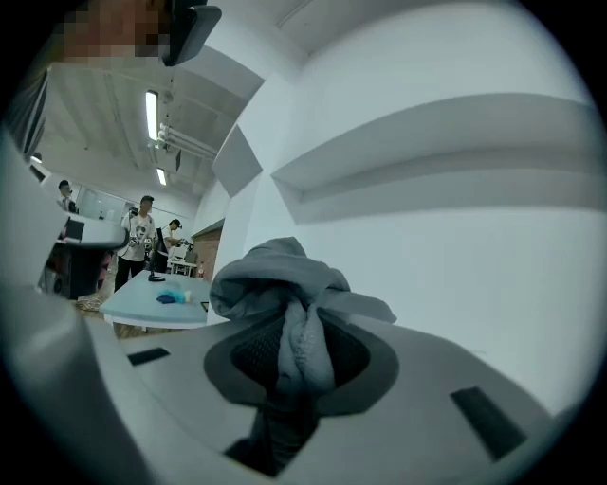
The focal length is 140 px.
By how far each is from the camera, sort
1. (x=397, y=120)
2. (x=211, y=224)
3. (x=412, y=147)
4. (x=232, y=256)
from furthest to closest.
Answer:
(x=211, y=224), (x=232, y=256), (x=412, y=147), (x=397, y=120)

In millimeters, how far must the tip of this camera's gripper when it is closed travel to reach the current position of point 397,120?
364

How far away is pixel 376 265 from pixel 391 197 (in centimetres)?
17.6

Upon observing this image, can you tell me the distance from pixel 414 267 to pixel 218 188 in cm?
202.5

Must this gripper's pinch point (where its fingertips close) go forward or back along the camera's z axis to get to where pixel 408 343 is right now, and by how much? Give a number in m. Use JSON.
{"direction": "back", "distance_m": 0.056}

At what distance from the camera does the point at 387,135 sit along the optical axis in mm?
247

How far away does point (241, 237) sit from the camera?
0.45 m

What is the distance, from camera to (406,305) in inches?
9.70

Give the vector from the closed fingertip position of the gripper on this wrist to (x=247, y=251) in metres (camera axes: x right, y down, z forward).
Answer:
(-0.163, -0.020, 0.311)

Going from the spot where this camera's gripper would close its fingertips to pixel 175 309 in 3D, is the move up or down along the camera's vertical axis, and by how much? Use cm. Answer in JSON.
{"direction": "down", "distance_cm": 36.4}

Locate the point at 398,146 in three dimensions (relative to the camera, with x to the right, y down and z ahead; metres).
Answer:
(0.226, -0.223, 0.265)

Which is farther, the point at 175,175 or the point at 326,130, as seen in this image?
the point at 175,175

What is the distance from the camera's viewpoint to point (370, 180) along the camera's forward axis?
36.9 cm

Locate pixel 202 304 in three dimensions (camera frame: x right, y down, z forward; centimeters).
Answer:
(-70.1, 44.7, 83.0)

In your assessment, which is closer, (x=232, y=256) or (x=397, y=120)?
(x=397, y=120)

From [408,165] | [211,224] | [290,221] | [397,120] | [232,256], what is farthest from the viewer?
[211,224]

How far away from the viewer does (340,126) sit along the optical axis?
0.894 ft

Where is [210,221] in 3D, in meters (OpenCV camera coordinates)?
(-1.061, -0.223, 1.460)

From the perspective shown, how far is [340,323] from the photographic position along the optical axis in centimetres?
8.1

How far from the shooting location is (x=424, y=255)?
245 mm

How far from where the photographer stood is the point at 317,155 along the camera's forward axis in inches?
14.19

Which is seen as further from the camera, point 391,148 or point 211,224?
point 211,224

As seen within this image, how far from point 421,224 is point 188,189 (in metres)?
5.98

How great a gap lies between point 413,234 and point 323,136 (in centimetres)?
31.2

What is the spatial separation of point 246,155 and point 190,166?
3.85m

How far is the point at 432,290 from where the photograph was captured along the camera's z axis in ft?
0.71

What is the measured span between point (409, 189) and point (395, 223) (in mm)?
90
